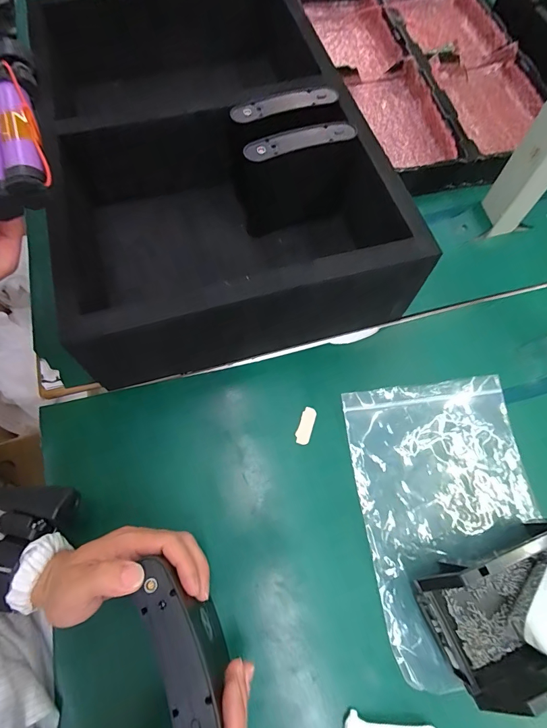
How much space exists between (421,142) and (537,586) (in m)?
0.59

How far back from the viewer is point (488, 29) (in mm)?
682

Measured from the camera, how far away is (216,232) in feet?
1.69

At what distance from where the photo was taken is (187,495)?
0.38 meters

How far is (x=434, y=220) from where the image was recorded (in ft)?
1.80

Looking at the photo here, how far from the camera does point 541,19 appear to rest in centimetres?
63.9

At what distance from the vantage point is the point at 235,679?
24.4 centimetres

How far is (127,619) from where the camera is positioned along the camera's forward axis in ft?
1.27

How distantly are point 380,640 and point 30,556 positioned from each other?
31.2cm

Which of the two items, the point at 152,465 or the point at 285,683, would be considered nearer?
the point at 285,683

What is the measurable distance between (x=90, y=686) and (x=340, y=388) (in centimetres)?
40.4

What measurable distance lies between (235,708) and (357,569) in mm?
164

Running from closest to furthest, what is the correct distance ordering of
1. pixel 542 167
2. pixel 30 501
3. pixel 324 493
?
1. pixel 30 501
2. pixel 324 493
3. pixel 542 167

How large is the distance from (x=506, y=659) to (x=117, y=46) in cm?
90.4

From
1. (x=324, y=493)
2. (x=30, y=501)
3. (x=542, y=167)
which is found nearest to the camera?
(x=30, y=501)

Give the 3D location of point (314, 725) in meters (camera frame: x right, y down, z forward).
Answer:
(0.035, 0.316, 0.302)

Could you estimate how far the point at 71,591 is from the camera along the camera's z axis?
0.779ft

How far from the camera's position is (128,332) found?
1.071ft

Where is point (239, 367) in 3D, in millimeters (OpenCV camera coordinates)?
(-41, 7, 436)

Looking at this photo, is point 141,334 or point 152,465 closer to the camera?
point 141,334

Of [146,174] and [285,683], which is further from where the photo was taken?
[146,174]

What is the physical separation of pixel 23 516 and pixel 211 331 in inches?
9.07

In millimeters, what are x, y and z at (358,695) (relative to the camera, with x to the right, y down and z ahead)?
(74, 291, 308)
